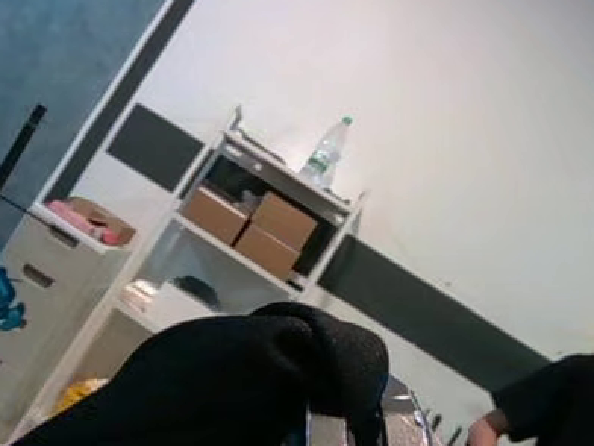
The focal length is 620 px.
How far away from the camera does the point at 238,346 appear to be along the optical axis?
0.101m

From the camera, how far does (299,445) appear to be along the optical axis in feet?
0.271

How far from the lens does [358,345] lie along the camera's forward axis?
98mm

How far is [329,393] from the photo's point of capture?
93 mm

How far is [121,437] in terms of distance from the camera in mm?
105
